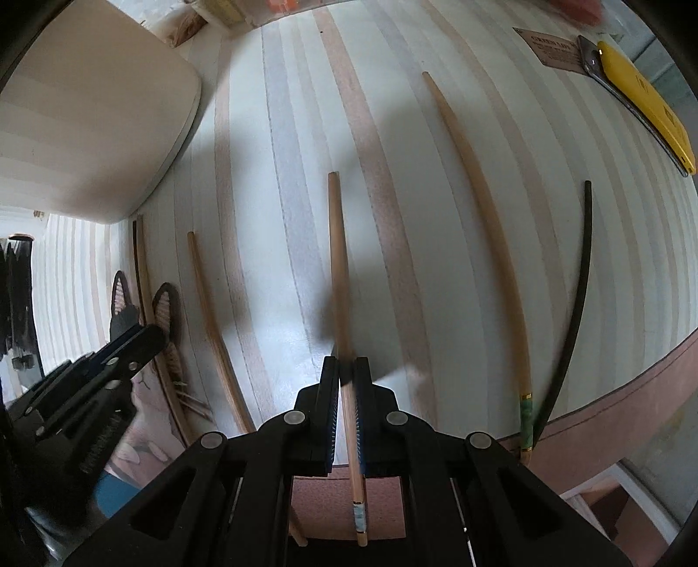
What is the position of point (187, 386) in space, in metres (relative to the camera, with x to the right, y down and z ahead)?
(-0.112, 0.063, 0.157)

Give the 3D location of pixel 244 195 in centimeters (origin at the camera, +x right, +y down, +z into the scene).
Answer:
(-5.9, -5.7, 13.8)

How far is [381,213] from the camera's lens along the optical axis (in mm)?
125

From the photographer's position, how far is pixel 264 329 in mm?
141

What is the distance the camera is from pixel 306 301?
135mm

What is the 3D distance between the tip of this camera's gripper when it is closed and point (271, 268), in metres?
0.066

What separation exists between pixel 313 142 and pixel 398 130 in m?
0.046

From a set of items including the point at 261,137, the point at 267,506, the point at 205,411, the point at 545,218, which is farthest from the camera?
the point at 205,411

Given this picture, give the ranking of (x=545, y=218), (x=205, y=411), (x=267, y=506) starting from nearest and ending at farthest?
(x=267, y=506) → (x=545, y=218) → (x=205, y=411)

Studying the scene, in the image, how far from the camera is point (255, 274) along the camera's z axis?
5.48 inches

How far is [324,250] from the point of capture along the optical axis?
0.131 m

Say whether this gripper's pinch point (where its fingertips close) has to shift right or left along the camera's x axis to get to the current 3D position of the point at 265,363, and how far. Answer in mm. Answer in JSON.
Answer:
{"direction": "left", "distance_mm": 47}

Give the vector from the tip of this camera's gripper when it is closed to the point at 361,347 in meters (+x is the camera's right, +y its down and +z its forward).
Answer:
(0.006, -0.011, 0.001)

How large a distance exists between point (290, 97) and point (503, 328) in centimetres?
17.6

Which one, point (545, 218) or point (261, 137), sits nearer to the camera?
point (545, 218)

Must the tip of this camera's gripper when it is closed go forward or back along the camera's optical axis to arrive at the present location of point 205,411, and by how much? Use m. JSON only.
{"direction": "forward", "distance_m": 0.027}

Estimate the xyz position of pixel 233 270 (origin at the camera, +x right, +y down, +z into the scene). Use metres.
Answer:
(-0.065, -0.015, 0.142)

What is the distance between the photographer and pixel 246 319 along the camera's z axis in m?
0.142

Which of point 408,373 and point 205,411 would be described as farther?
point 205,411

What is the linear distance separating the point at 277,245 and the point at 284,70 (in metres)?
0.122

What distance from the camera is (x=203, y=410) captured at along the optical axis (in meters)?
0.156

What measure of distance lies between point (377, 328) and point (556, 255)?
102 mm

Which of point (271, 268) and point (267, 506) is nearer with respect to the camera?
point (267, 506)

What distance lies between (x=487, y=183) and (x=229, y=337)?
0.162 meters

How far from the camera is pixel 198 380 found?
154 millimetres

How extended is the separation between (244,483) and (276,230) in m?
0.117

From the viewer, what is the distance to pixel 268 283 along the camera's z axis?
0.453 ft
